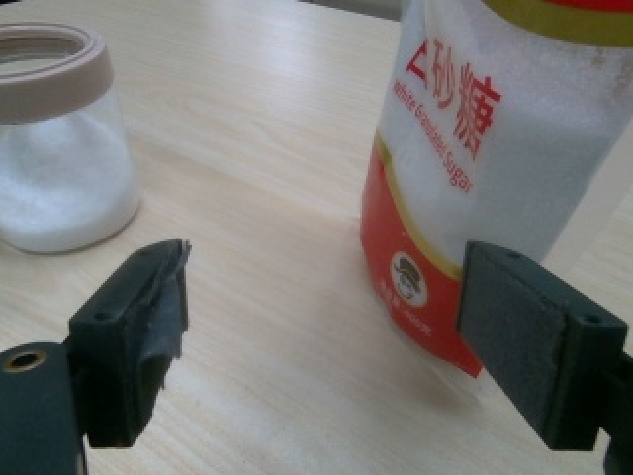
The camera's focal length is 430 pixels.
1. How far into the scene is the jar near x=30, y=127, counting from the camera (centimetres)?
Around 16.6cm.
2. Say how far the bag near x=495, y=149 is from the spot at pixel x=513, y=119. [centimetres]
Around 0.9cm.
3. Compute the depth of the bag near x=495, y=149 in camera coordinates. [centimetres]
Around 11.9cm.
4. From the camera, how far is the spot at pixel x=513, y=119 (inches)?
Around 4.4in.
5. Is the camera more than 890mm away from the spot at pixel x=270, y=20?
No.
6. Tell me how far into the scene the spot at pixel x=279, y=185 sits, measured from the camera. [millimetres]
Around 273mm.
